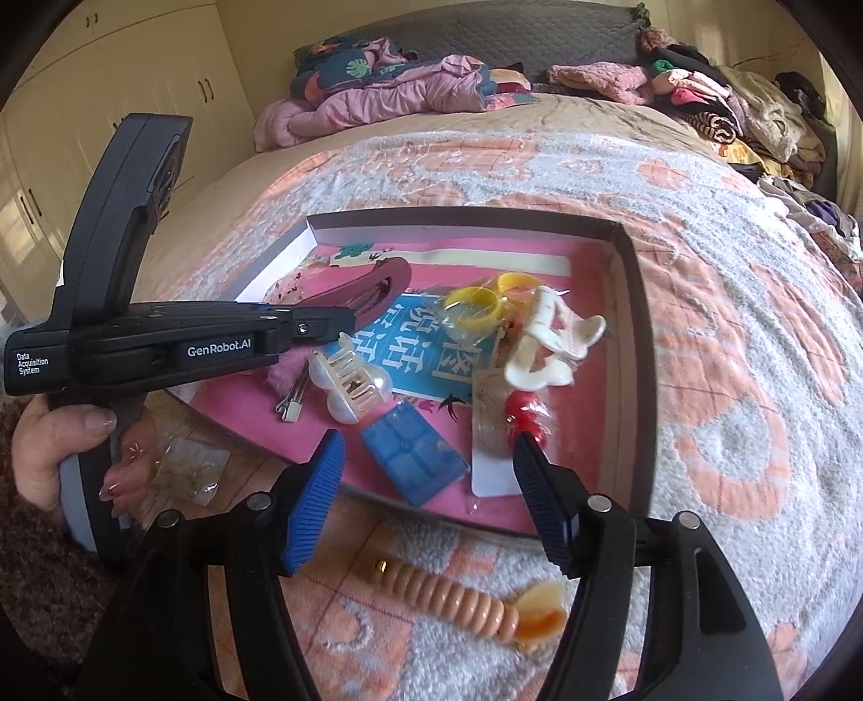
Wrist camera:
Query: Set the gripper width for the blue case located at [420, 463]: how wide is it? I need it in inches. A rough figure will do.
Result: 1 in
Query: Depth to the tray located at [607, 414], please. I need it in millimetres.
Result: 152 mm
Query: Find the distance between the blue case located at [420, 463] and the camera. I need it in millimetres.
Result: 131 mm
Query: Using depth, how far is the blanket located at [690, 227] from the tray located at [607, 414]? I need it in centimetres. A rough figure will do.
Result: 27 cm
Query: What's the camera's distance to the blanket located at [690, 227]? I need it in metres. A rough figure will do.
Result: 0.25 m
